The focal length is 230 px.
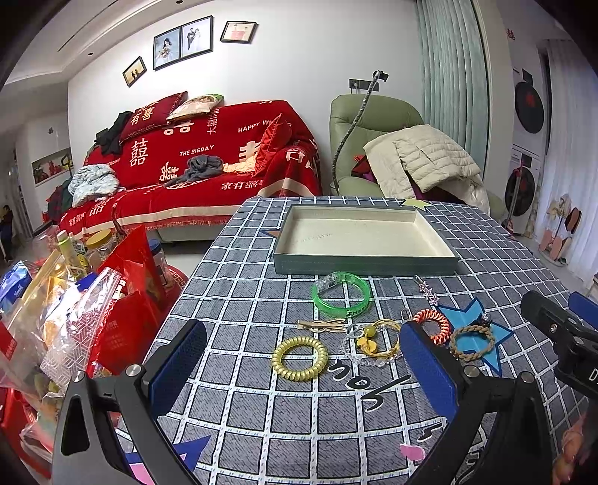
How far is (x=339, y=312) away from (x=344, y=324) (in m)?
0.02

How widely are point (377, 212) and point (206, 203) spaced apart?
0.98m

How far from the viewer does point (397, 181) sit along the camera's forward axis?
0.83 meters

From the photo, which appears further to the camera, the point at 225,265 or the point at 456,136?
the point at 456,136

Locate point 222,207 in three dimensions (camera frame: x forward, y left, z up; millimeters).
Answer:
(1156, 418, 256)

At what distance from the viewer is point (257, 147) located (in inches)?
59.30

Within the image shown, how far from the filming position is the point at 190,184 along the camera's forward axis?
48.75 inches

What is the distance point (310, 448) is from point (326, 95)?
2.07 meters

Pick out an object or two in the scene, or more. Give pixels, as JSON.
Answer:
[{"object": "yellow coil tie", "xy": [300, 357]}]

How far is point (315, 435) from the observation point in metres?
0.15

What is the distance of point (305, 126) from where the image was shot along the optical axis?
1.62m

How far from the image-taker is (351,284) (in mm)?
318

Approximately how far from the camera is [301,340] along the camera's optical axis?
0.760 feet

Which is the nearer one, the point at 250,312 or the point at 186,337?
the point at 186,337

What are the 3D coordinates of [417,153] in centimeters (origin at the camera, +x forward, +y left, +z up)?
(77.7, -46.3, 41.1)

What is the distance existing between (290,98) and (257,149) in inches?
23.51

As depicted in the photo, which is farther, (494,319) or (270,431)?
(494,319)

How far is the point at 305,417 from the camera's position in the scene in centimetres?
16.3
